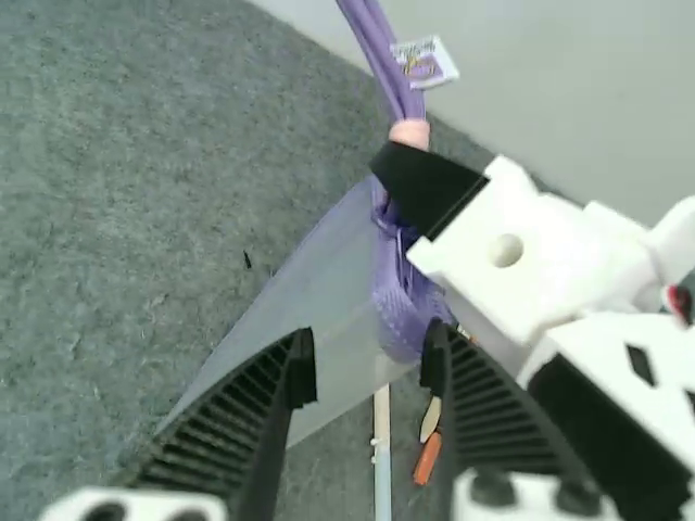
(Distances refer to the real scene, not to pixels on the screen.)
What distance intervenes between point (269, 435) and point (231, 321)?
0.237m

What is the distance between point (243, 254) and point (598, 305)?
9.72 inches

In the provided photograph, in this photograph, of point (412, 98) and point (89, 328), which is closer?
point (412, 98)

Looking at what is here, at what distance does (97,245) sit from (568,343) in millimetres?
261

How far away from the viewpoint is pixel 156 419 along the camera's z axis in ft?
0.959

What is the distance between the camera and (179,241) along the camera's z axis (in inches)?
12.20

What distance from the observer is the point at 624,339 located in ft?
0.395

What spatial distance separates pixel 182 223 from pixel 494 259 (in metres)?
0.224

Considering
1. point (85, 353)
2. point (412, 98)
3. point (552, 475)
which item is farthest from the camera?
point (85, 353)

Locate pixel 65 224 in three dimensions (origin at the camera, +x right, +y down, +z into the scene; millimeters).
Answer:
(-156, -18, 283)

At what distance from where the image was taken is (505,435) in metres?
0.084

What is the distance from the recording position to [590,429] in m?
0.113

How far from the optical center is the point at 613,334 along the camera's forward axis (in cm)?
12.1

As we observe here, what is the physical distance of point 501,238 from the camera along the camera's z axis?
0.139 meters

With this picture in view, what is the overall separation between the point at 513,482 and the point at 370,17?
0.159m

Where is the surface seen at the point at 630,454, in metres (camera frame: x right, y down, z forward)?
(0.062, 0.042, 0.105)

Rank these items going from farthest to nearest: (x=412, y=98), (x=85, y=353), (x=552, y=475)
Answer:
(x=85, y=353) > (x=412, y=98) > (x=552, y=475)

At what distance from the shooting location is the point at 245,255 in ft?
1.108

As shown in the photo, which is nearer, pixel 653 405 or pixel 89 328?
pixel 653 405

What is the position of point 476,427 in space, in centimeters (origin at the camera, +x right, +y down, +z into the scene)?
(2.4, 3.0, 8.8)

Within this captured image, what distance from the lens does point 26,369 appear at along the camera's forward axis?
0.268 metres

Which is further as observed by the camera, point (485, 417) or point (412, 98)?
point (412, 98)
